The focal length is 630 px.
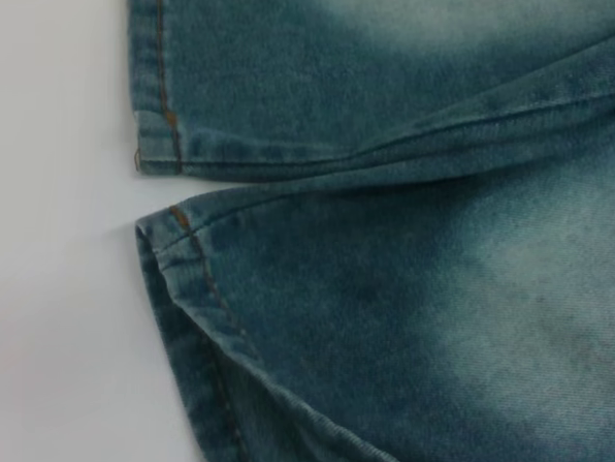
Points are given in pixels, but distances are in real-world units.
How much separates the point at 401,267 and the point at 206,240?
0.253 ft

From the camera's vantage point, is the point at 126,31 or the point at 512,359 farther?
the point at 126,31

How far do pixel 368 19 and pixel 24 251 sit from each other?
178 mm

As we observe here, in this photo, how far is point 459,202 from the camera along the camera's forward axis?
25.3 cm

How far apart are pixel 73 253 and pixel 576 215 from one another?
0.20 metres

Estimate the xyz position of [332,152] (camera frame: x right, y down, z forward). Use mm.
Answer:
(10, -33, 260)

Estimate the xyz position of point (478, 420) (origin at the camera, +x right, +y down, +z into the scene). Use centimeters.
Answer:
(6.3, 6.9, 23.5)

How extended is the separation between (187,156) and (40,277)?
0.07 metres

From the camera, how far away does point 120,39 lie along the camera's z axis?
11.07 inches

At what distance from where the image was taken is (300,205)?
0.821 feet

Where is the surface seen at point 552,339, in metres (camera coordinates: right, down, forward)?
(0.093, 0.041, 0.243)

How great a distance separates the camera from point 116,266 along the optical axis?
25.1cm

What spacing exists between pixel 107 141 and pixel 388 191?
0.12 metres

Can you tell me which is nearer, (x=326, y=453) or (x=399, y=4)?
(x=326, y=453)

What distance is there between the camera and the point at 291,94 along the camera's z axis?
0.27 metres

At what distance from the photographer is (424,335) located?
0.24 meters

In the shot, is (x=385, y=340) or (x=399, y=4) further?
(x=399, y=4)

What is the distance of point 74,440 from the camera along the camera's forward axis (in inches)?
9.14

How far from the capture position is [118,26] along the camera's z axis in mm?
283

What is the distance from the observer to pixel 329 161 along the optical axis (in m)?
0.26

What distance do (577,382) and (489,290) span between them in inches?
1.78
